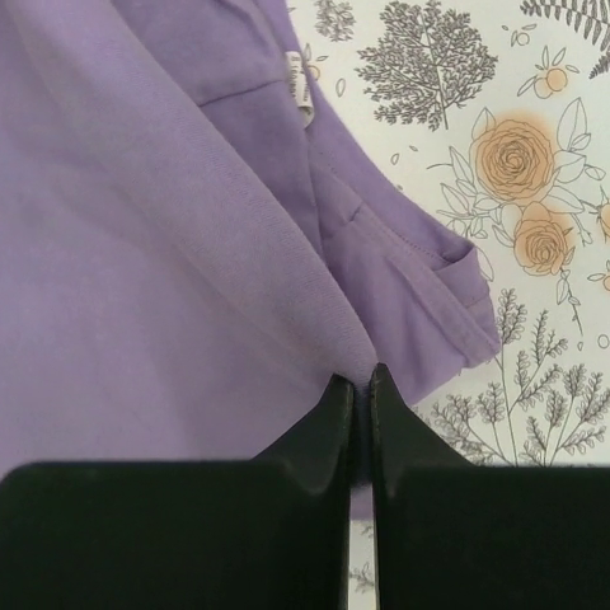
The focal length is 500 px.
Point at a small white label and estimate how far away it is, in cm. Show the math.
Position in the image: (299, 88)
Edges: (291, 53), (307, 125)
Span in the image = √((307 - 291)² + (125 - 53)²) = 74 px
Real span ≈ 3.2 cm
Depth = focal length · real span / span in the image = 500 · 3.2 / 74 = 21.6 cm
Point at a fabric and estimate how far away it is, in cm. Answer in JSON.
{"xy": [183, 333], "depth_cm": 20.1}
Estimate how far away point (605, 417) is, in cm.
23.7
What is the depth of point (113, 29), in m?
0.147
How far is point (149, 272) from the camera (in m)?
0.199
